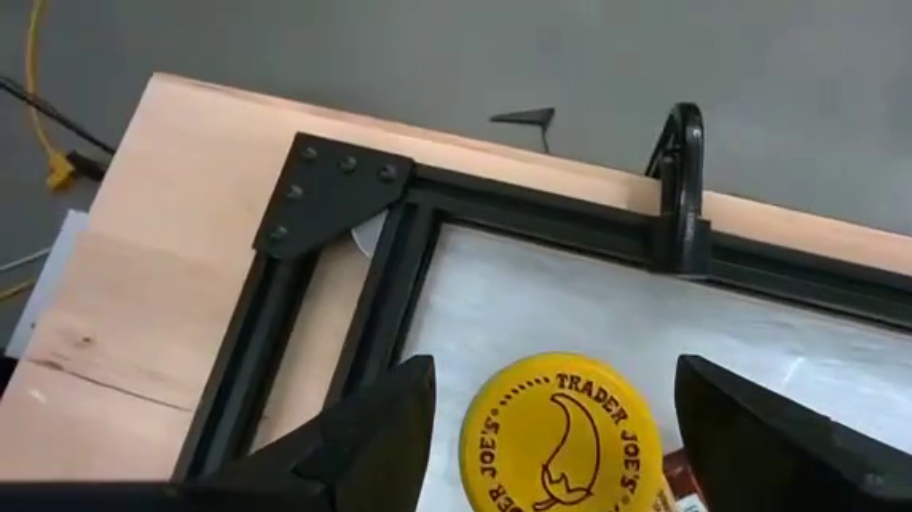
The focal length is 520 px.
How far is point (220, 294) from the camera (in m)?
0.251
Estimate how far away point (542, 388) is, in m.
0.123
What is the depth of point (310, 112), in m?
0.274
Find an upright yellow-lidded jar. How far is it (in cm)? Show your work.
Location: (562, 455)
Endpoints: (469, 503), (650, 413)
Size in pixels = sqrt((650 - 469)**2 + (503 - 413)**2) = 202 px
Physical size ~ 4.7 cm
Depth = focal length * physical size / size in pixels = 520 * 4.7 / 202 = 12.1 cm
